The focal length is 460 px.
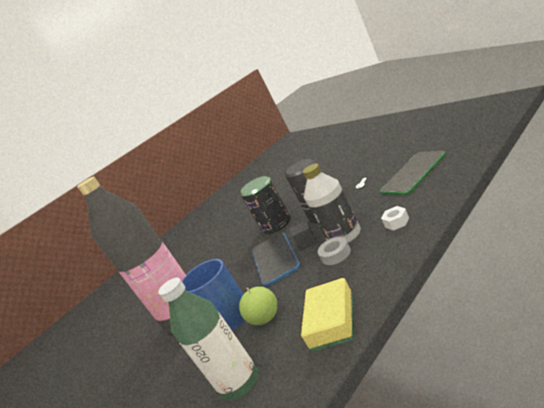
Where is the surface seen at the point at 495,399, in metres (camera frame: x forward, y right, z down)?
(1.324, 0.666, 0.580)

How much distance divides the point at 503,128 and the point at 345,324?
1.907ft

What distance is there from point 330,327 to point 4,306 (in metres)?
0.866

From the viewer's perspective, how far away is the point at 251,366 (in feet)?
2.092

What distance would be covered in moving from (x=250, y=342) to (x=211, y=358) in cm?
12.9

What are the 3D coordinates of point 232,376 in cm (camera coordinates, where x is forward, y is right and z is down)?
(61.3, -5.1, 22.9)

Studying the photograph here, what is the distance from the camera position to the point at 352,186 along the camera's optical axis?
3.335 ft

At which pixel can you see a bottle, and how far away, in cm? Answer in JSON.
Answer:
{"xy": [131, 247], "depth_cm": 76.9}

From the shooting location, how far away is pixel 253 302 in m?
0.714

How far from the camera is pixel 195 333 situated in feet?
1.907

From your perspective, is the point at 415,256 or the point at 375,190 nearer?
the point at 415,256

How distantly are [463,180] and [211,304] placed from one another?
50.9 centimetres

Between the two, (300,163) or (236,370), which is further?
(300,163)

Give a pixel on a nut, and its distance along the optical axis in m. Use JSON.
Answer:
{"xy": [395, 218], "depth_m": 0.779}

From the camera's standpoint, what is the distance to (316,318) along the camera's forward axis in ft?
2.077

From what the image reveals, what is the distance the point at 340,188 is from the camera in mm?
809

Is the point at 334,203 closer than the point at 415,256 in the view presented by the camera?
No

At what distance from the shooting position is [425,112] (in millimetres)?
1189

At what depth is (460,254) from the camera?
194.2cm
